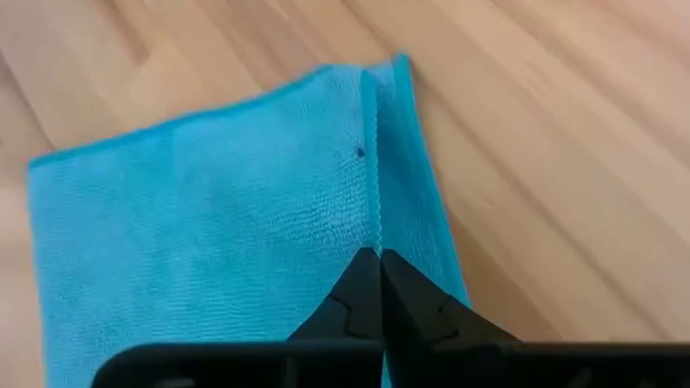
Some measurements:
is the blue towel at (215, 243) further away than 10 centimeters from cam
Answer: yes
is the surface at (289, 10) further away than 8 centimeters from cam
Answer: yes
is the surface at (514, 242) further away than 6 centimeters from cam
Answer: yes
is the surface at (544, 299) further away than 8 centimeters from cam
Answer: yes
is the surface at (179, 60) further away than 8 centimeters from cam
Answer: yes
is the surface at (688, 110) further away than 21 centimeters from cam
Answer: no
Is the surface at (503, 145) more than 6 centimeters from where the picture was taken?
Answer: yes
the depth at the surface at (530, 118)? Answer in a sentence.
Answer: The camera is 13.0 centimeters from the surface at (530, 118).
